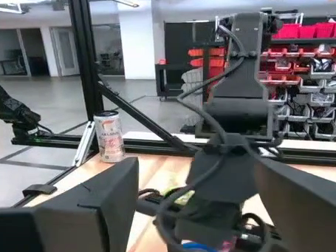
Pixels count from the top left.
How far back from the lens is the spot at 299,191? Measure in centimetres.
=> 8.2
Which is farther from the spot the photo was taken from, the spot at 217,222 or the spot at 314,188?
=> spot at 217,222
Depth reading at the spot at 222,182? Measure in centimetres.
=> 20.7
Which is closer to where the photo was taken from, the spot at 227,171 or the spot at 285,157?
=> spot at 227,171
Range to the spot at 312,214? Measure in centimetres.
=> 7.7
